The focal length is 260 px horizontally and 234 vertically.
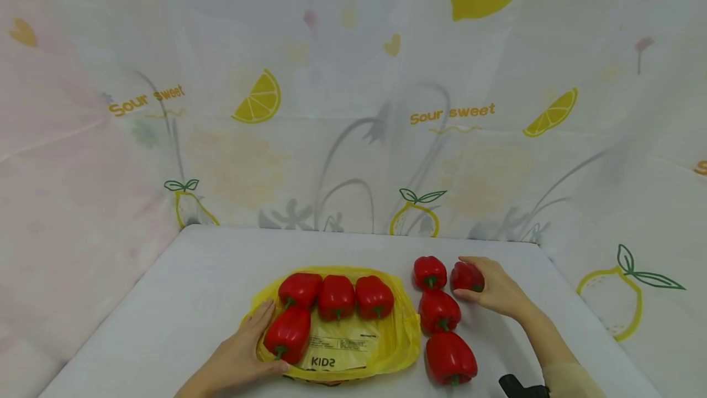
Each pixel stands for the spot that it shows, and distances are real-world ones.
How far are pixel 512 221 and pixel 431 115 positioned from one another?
393 mm

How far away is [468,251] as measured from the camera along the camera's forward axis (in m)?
0.713

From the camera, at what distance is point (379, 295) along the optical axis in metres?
0.491

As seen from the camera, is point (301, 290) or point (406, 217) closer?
point (301, 290)

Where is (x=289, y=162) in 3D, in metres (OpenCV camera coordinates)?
(-0.159, -0.091, 0.580)

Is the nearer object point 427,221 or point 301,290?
point 301,290

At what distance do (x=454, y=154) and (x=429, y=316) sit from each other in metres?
0.366

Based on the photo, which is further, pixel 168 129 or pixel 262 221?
pixel 262 221

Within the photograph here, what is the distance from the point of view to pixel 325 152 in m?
0.569

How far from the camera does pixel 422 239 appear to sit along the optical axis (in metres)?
0.713

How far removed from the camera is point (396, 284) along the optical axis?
0.500 metres

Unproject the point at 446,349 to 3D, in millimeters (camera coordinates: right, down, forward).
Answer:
(138, 266, 413)

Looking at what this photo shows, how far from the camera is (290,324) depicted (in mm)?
428

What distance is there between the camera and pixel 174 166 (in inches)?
24.04

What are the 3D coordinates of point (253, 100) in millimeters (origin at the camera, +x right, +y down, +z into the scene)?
(-202, -208, 491)

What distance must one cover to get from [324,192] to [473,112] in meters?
0.376

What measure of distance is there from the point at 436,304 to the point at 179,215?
66.1 cm

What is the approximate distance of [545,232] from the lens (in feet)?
2.276

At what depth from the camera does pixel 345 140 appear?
556 mm

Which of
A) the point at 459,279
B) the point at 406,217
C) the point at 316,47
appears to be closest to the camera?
the point at 316,47

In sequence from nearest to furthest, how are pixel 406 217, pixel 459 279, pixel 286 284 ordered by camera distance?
1. pixel 286 284
2. pixel 459 279
3. pixel 406 217

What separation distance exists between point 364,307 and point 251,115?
0.462m

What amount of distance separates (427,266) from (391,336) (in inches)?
6.76
